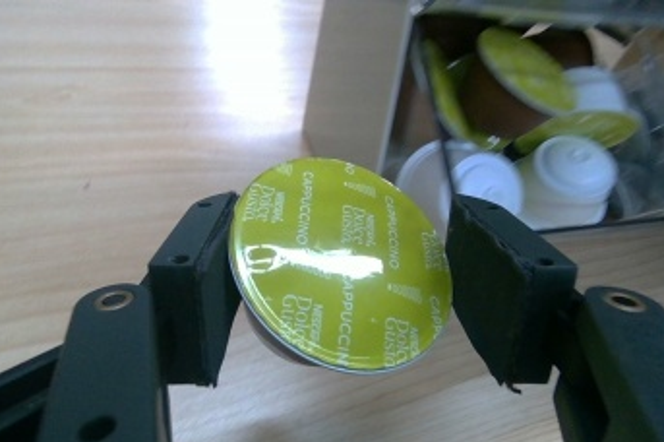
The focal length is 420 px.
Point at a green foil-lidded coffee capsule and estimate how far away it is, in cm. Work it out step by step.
Location: (339, 254)
Edge pixels: (234, 214), (445, 320)
Size in pixels = sqrt((445 - 234)^2 + (320 - 214)^2) = 236 px
Physical size: about 4.7 cm
Distance = focal length * physical size / size in pixels = 420 * 4.7 / 236 = 8.4 cm
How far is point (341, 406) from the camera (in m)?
0.178
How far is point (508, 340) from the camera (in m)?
0.077
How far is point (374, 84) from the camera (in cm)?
18.9
